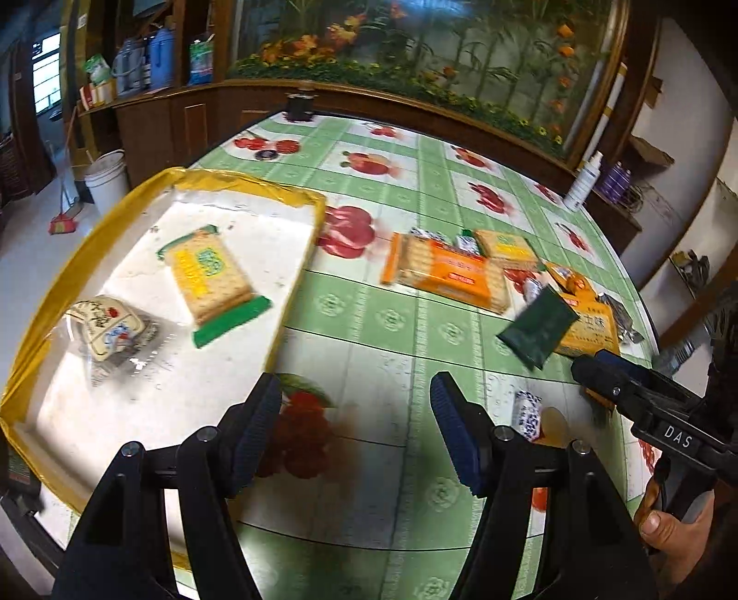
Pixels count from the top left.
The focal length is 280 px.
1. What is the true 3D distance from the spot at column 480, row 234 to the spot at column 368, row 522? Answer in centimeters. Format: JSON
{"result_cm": 28.4}
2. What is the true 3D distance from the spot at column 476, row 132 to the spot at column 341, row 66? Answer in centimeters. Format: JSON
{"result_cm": 66.0}
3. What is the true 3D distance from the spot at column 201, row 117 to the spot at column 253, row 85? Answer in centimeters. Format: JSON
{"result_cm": 31.1}
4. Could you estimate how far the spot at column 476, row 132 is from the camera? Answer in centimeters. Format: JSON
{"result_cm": 100.8}
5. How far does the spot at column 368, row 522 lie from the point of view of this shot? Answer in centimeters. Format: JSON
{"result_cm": 12.4}
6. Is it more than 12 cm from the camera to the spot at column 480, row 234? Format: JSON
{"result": true}
